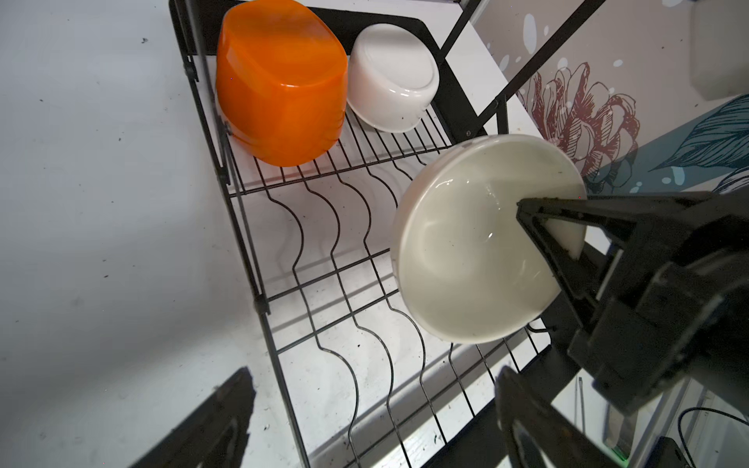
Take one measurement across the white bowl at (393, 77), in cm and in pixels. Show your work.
Real size ≈ 11.0 cm
Edge pixels: (365, 122), (413, 34)
Size in pixels = √((413 - 365)² + (122 - 34)²) = 100 px
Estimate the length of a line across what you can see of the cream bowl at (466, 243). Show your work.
Real size ≈ 11.4 cm
Edge pixels: (452, 342), (510, 134)
Size in pixels = √((510 - 452)² + (342 - 134)²) = 216 px
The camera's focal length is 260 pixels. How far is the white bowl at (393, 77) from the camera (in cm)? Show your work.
Depth = focal length · real size / size in pixels = 260 · 11.0 / 100 = 28.6 cm
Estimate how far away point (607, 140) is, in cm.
46.2
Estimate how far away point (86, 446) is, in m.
0.165
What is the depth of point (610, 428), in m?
0.312
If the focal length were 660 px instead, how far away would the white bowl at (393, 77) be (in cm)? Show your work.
Depth = focal length · real size / size in pixels = 660 · 11.0 / 100 = 72.6 cm
